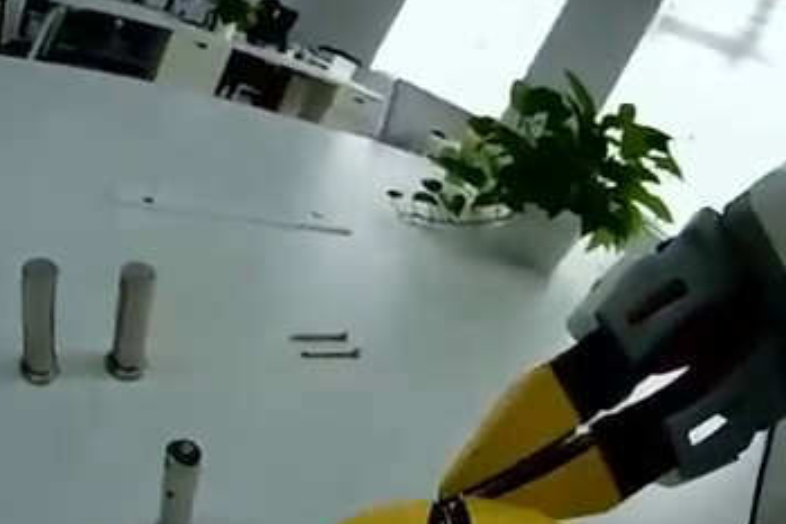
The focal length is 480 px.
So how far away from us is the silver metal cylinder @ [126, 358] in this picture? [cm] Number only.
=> 22.1
